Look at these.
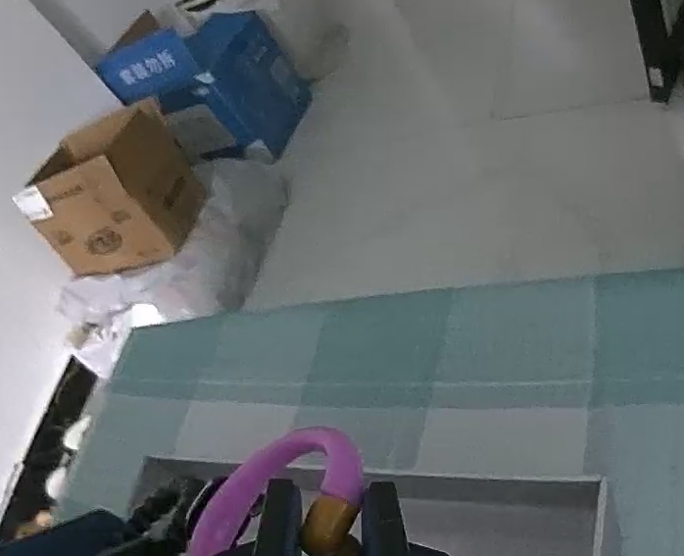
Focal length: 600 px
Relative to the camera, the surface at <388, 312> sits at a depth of 30.3 centimeters.
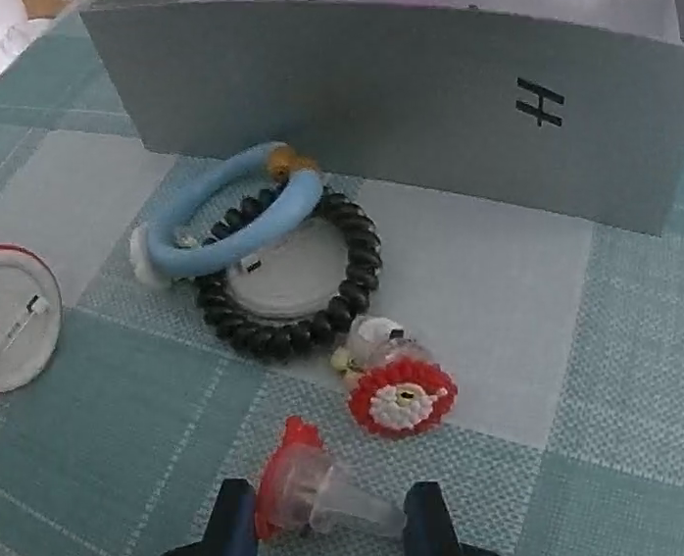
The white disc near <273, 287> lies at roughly 16.3 centimeters from the camera.
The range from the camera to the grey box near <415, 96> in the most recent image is 15.2 centimeters.
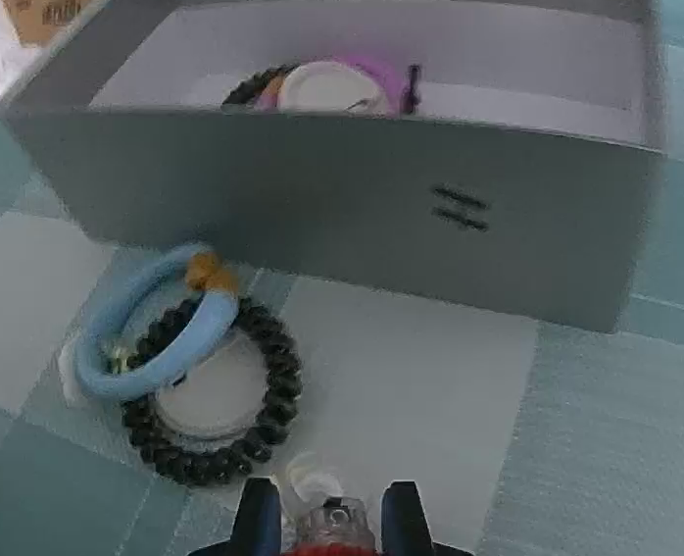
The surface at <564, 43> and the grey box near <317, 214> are 10.6 centimeters apart.
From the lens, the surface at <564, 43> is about 18.0 centimeters away.
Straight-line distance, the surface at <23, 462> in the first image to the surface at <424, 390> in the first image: 97.9 centimeters.
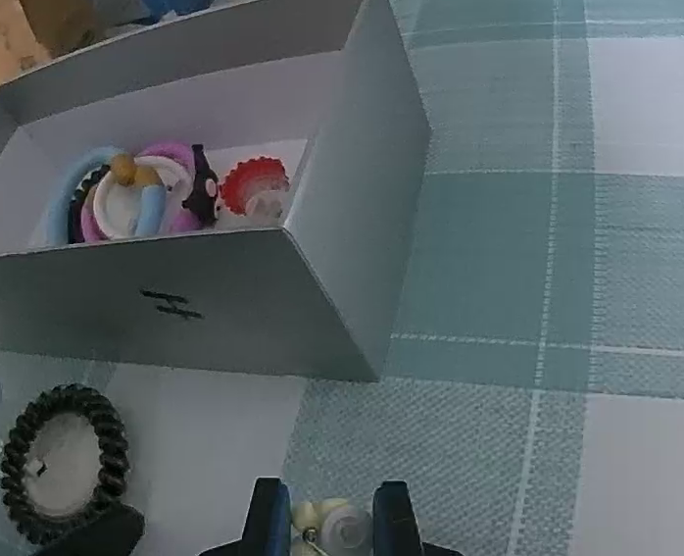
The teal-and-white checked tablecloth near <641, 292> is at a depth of 14.3 centimeters.
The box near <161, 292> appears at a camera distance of 13.6 centimeters.
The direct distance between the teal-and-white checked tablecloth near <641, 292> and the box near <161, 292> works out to 11.9 centimeters.
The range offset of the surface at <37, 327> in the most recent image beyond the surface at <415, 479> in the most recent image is 4.2 centimeters.
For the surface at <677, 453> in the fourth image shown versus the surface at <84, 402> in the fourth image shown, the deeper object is the surface at <84, 402> in the fourth image shown.
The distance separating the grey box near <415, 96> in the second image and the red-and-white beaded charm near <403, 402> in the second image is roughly 7.9 centimeters.
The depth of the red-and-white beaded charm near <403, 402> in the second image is 12.6 centimeters.
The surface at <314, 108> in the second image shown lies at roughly 16.9 centimeters from the camera.
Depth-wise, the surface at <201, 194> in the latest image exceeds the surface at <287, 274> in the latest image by 8.1 centimeters.
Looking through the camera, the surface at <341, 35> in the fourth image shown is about 17.5 centimeters away.
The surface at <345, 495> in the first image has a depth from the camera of 11.3 centimeters.
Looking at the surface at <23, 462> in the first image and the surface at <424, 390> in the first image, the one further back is the surface at <23, 462> in the first image.
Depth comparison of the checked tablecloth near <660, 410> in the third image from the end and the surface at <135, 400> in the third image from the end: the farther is the surface at <135, 400> in the third image from the end.
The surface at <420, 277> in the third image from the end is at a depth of 16.0 centimeters.
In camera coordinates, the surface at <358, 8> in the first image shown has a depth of 164.9 centimeters.
